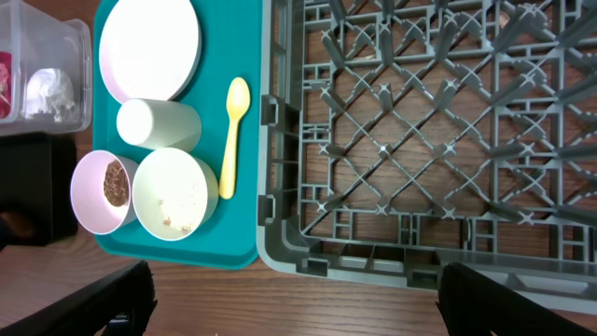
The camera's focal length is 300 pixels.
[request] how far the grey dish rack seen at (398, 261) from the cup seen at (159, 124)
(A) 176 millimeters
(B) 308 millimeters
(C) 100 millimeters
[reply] B
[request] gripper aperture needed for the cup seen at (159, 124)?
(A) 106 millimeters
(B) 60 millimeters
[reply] B
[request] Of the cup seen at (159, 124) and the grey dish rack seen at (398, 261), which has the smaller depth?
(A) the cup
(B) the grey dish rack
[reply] B
